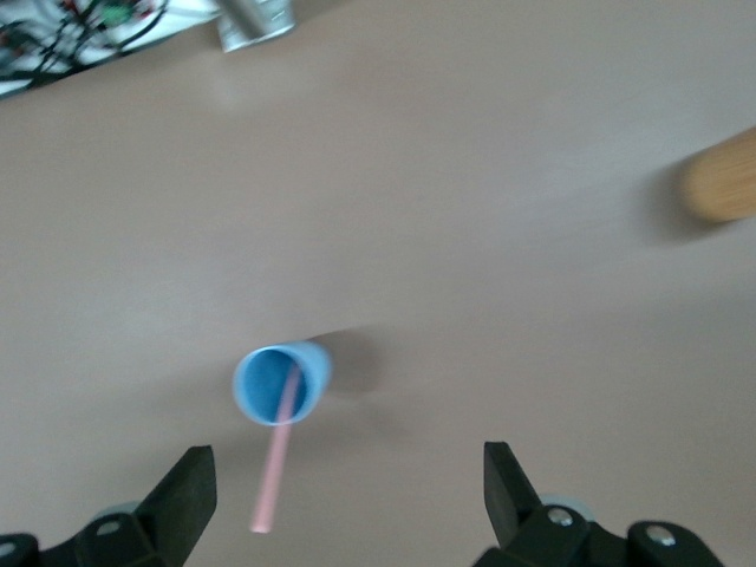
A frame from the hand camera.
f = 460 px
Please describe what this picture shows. Two black gripper fingers are seen above a plain greyish-beige surface with a blue cup holding a pink stick, a rounded wooden object at the right edge, and wiring at the top left.
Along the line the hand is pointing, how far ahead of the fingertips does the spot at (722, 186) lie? 27.1 centimetres.
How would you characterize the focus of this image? Soft and somewhat blurry
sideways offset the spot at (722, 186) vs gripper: 33.2 centimetres to the right.
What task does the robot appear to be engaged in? Possibly manipulating a cup and stick
